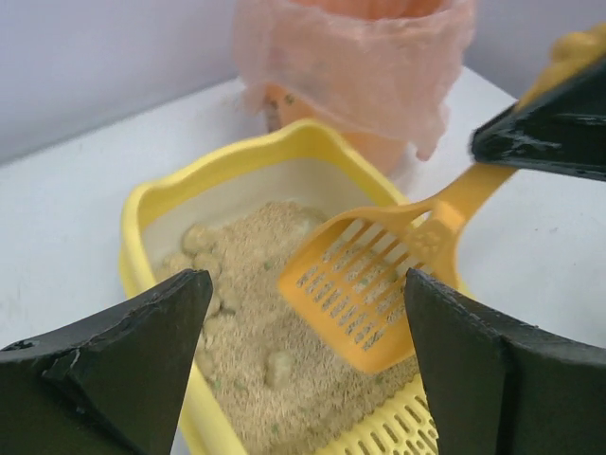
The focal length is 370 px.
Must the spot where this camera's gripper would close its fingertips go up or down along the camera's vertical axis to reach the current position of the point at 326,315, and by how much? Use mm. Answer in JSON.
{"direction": "down", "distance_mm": 42}

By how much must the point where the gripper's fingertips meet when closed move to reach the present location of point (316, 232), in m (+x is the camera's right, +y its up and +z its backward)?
(0.009, 0.017, -0.115)

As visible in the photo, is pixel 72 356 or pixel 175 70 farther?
pixel 175 70

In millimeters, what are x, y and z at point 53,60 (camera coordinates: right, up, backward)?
(-343, 235, -504)

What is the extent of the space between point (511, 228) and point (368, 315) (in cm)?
35.0

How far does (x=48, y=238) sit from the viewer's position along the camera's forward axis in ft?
1.532

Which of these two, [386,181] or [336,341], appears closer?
[336,341]

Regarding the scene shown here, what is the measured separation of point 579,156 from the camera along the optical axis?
0.549 ft

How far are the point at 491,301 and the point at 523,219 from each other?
0.485ft

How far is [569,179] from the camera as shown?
1.841 feet

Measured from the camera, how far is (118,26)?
1.708ft

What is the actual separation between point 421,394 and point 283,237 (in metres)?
0.243

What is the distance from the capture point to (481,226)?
0.505 meters

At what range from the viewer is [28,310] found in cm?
41.4

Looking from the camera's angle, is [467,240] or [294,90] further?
[467,240]

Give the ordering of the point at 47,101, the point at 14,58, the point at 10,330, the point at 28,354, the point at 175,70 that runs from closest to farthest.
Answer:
the point at 28,354 < the point at 10,330 < the point at 14,58 < the point at 47,101 < the point at 175,70

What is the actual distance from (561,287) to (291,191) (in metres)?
0.362

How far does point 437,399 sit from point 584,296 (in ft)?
1.515

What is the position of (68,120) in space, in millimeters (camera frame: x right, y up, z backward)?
(-364, 171, -569)

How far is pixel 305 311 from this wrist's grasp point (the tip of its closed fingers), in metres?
0.130

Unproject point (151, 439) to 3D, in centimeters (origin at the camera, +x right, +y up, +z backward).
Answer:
(-4.1, -5.6, -9.9)

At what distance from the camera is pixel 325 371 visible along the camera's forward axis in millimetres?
361

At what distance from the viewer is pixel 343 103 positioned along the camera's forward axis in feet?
1.138

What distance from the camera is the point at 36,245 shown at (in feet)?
1.510

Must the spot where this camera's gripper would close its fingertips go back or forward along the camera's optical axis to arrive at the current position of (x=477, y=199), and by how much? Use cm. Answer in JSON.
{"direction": "forward", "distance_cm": 4.7}

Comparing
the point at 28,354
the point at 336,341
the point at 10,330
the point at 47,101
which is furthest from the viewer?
the point at 47,101

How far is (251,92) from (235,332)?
258mm
